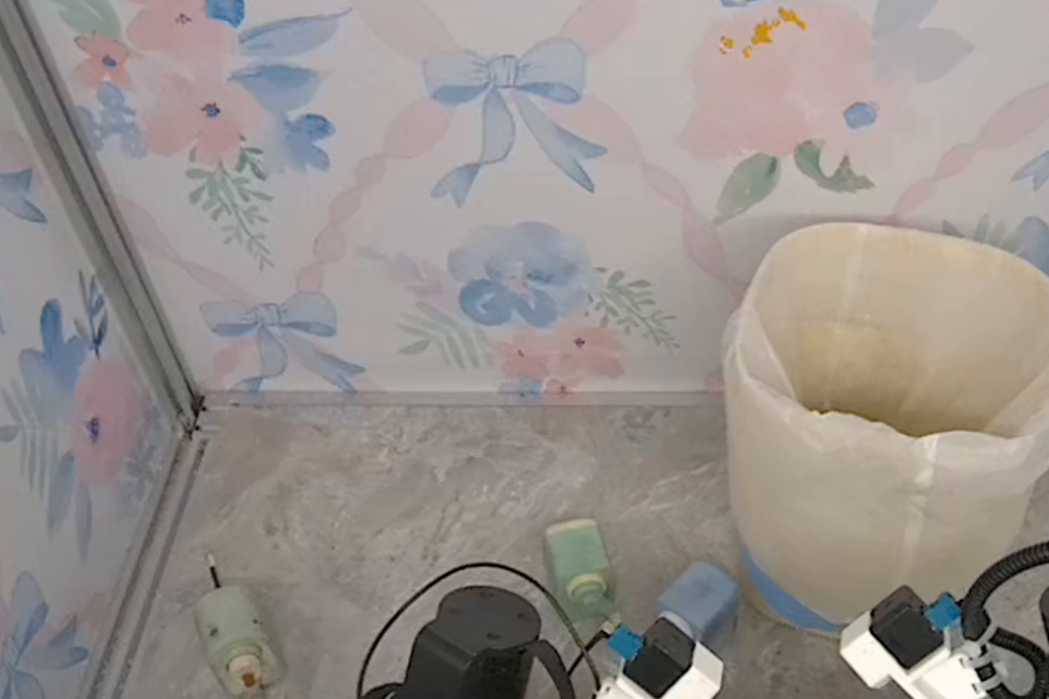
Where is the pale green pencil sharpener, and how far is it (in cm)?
(241, 647), 94.3 cm
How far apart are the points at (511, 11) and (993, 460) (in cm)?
54.8
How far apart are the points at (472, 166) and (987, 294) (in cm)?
48.8
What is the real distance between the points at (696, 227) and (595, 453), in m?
0.260
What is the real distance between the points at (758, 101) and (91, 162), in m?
0.614
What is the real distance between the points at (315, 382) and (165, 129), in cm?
31.9
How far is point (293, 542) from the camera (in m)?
1.108
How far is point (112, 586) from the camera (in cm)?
113.6
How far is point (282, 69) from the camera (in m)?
0.968
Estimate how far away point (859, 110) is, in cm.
100.6
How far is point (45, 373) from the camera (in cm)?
100.4
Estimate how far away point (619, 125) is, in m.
1.015
